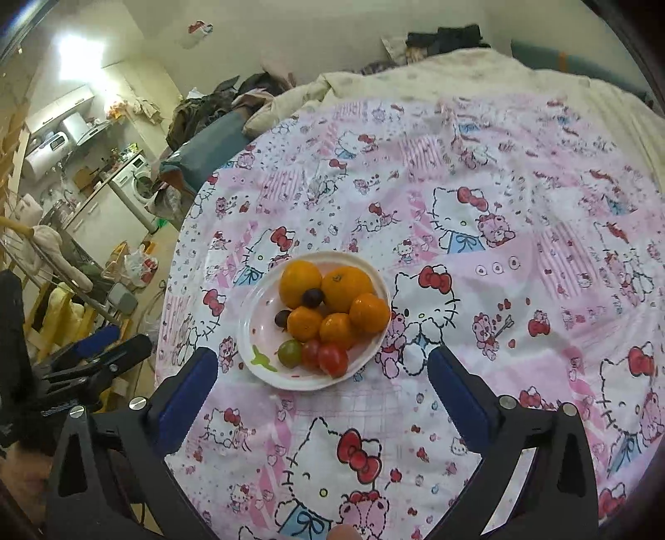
sheet visible	1
white plate in view	1
